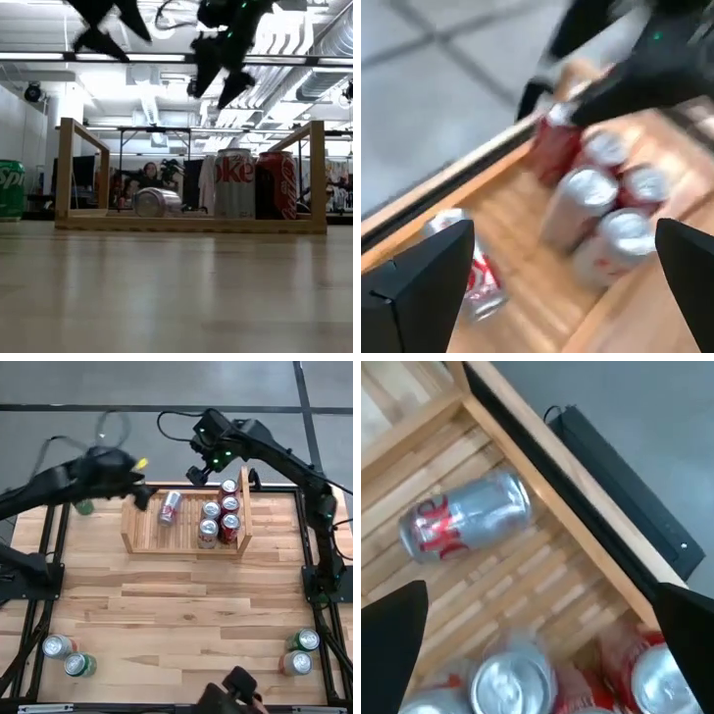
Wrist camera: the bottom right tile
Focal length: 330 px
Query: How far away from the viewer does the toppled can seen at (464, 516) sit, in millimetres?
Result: 302 millimetres.
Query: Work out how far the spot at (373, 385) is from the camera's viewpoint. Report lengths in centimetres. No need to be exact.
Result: 38 centimetres.
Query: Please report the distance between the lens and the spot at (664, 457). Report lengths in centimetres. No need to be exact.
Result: 126 centimetres.
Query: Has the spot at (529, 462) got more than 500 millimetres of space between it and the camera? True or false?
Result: False.
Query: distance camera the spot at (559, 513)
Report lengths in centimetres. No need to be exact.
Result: 35 centimetres.
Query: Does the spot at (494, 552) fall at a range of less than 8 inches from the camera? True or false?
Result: False.
